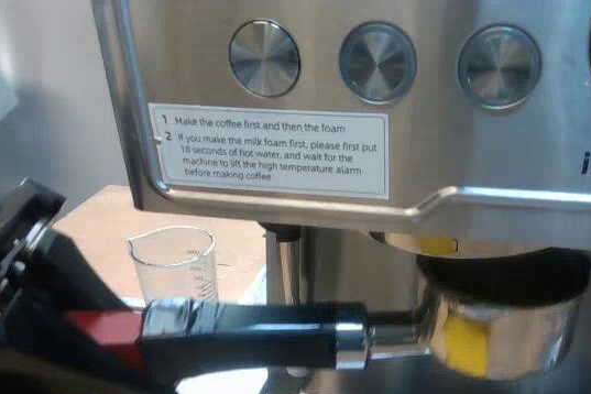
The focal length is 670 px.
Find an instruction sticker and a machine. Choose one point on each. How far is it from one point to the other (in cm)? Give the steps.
Instruction sticker: pixel (269, 151), depth ~ 19.4 cm
Machine: pixel (475, 165), depth ~ 18.2 cm
Difference across the image ~ 5.8 cm
Depth difference = 19.4 - 18.2 = 1.2 cm
Total distance = sqrt(difference across the image**2 + depth difference**2) = sqrt(5.8**2 + 1.2**2) = 5.9 cm
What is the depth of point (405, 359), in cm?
35.6
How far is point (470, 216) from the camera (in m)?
0.190
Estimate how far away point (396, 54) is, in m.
0.173
